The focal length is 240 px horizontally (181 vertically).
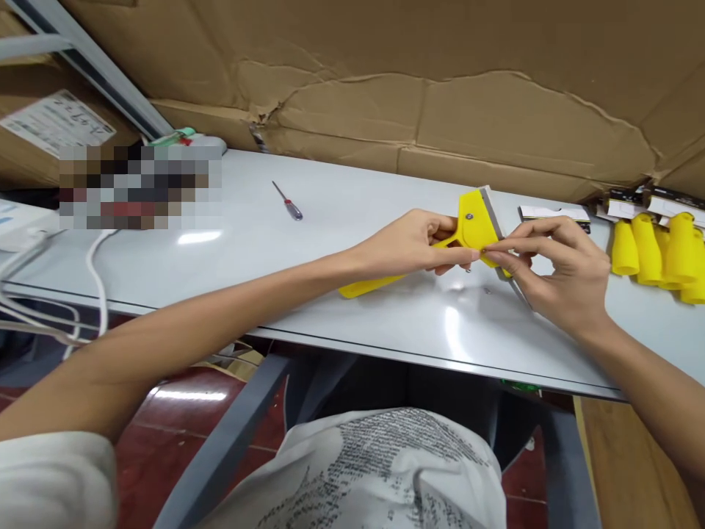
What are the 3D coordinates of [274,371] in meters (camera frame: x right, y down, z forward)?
(-0.124, 0.243, 0.457)

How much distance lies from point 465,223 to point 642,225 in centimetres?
34.7

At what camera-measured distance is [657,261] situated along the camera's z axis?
0.226m

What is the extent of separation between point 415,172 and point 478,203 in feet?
0.912

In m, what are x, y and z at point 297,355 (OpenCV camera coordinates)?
(-0.119, 0.285, 0.613)

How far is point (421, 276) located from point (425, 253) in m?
0.121

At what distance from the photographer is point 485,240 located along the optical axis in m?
0.194

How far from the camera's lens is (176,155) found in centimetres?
43.6

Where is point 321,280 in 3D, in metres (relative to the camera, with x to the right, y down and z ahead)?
(-0.023, 0.018, 0.210)

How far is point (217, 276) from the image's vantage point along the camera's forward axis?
0.356m

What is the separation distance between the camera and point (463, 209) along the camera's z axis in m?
0.189

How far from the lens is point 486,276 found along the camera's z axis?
0.277 meters

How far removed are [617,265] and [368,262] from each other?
35.5 centimetres

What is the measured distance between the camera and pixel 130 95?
1.491 feet

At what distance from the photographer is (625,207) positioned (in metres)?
0.273

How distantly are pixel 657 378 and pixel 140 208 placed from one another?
66.5 centimetres

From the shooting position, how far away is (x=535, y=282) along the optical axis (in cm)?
16.7
